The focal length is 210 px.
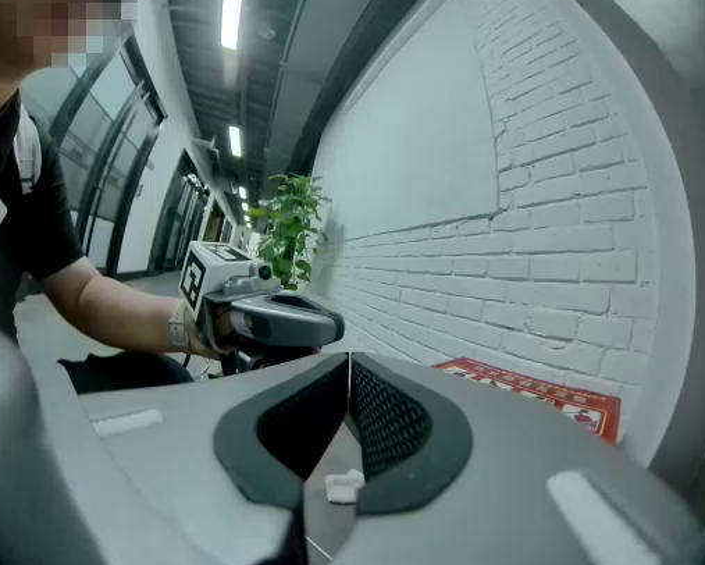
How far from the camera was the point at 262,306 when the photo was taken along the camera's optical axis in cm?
17.0

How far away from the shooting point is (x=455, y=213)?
62.8cm

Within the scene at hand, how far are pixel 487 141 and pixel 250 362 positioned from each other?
2.677 ft

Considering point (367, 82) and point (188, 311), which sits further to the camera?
point (367, 82)

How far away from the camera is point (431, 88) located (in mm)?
716

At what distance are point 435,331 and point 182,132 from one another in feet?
13.33

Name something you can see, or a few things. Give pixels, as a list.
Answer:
- box lid (538, 395)

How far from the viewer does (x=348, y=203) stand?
1.37 m

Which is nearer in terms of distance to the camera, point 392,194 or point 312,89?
point 392,194

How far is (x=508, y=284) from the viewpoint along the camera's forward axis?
1.549 feet

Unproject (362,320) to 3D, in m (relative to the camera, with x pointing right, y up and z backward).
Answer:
(0.048, -0.192, -1.053)

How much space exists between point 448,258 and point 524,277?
0.25 metres

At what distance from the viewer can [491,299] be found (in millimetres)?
511

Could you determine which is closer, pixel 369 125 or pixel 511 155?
pixel 511 155

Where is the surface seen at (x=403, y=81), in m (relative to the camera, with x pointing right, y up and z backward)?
(0.314, 1.204, -0.908)

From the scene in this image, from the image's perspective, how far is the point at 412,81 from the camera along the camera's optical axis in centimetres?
84.4

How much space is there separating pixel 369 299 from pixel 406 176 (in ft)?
2.01

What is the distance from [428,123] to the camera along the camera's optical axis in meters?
0.74
